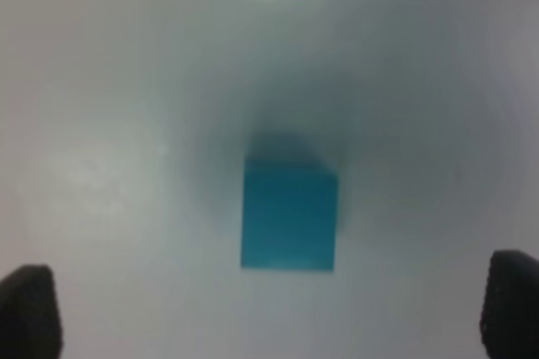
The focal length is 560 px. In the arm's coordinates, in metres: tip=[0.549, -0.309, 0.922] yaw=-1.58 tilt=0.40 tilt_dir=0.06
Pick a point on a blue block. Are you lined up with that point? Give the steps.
Blue block: at (290, 199)
Spot straight below the gripper: (250, 215)
Error right in the picture ≈ 0.017 m
Error up in the picture ≈ 0.007 m
Picture right, in the arm's axes = (cos(yaw), sin(yaw)) = (cos(-1.58), sin(-1.58)) = (-0.009, -1.000)
Picture up, in the arm's axes = (-sin(yaw), cos(yaw)) = (1.000, -0.009)
Move = error right * picture right + error up * picture up = 0.017 * (-0.009, -1.000) + 0.007 * (1.000, -0.009) = (0.007, -0.017) m
Target = tip + move = (0.549, -0.309) + (0.007, -0.017) = (0.556, -0.326) m
Length of the move = sqrt(0.007^2 + (-0.017)^2) = 0.018 m
Lined up (within 0.02 m)? 0.018 < 0.02, so yes
